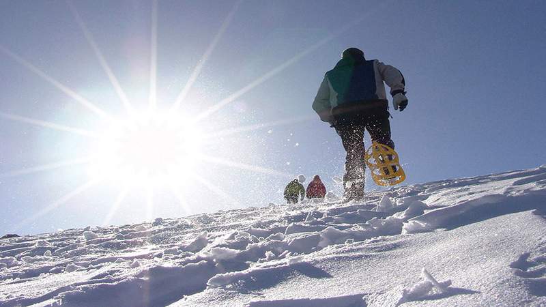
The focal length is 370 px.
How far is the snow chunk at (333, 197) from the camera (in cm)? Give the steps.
Endpoints: (324, 198), (341, 198)
Actual size ≈ 29.1 cm
Size in pixels = 341 − 324 = 17 px
Distance from the camera = focal length × actual size ÷ size in pixels = 370 × 29.1 ÷ 17 = 633.4 cm
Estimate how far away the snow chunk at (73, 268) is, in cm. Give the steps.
Endpoints: (64, 269), (81, 267)
Actual size ≈ 11.8 cm
Size in pixels = √((81 − 64)² + (269 − 267)²) = 17 px
Distance from the camera = focal length × actual size ÷ size in pixels = 370 × 11.8 ÷ 17 = 256.8 cm
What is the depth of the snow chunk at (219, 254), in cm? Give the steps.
Endpoints: (203, 252), (239, 252)
Actual size ≈ 20.6 cm
Size in pixels = 239 − 203 = 36 px
Distance from the camera = focal length × actual size ÷ size in pixels = 370 × 20.6 ÷ 36 = 211.7 cm
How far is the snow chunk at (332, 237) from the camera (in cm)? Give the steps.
Endpoints: (317, 245), (347, 236)
Actual size ≈ 18.7 cm
Size in pixels = √((347 − 317)² + (245 − 236)²) = 31 px
Distance from the camera = focal length × actual size ÷ size in pixels = 370 × 18.7 ÷ 31 = 223.2 cm
